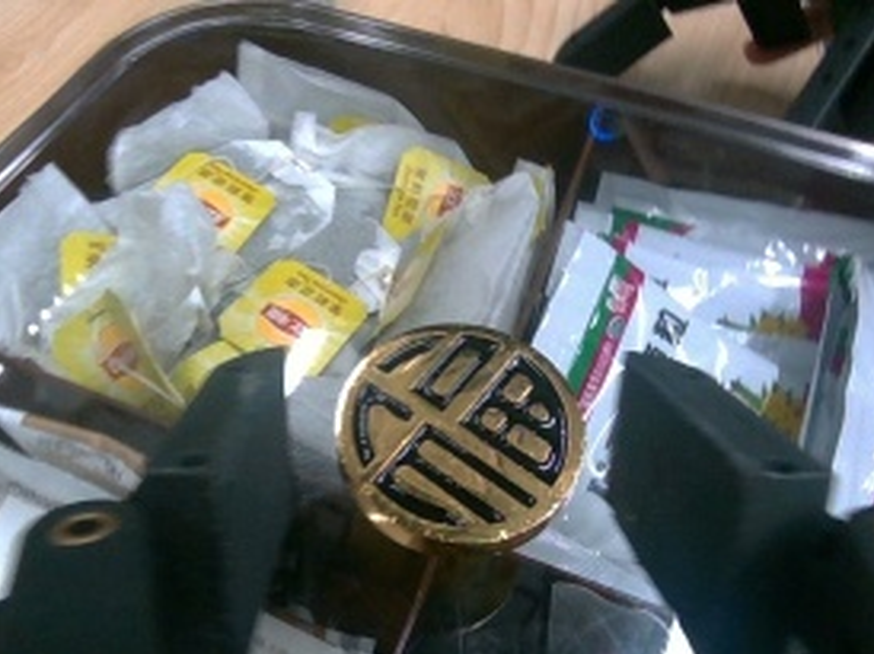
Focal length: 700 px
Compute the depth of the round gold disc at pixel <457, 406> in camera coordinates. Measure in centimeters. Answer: 9.4 centimeters
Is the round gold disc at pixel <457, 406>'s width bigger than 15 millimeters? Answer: yes
